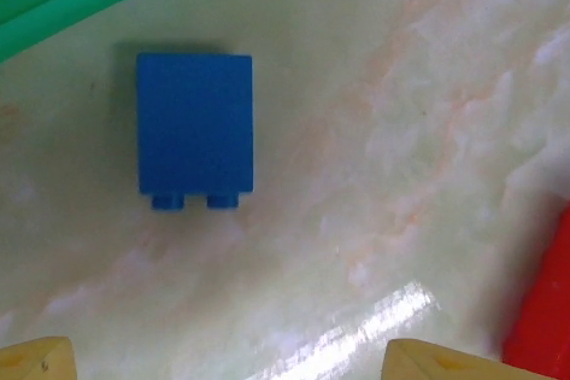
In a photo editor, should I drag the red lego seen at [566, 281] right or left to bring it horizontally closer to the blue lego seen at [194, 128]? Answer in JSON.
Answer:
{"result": "left"}
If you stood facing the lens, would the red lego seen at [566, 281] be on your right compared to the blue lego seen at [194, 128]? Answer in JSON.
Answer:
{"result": "no"}
